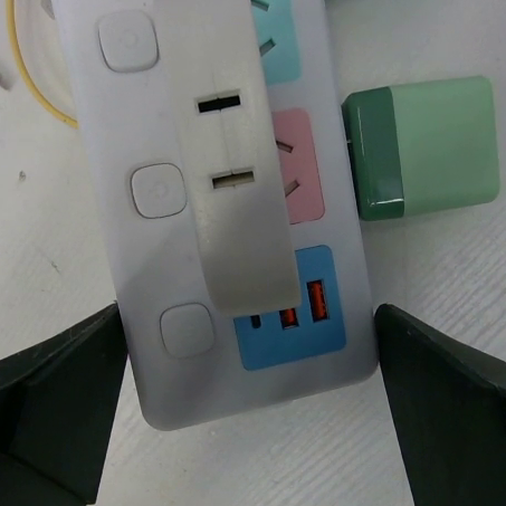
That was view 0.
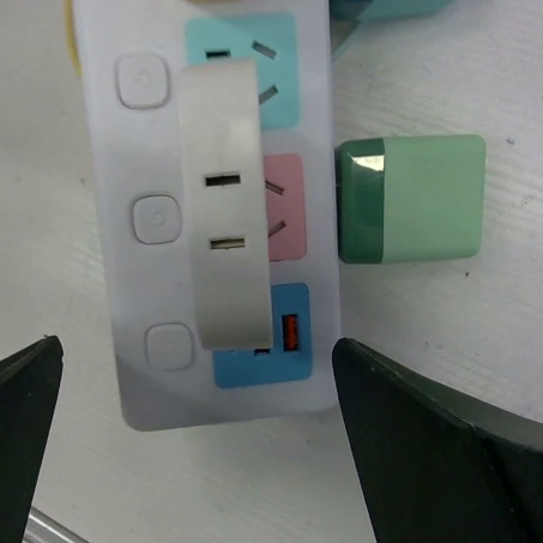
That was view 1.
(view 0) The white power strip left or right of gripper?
left
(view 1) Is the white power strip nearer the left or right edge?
left
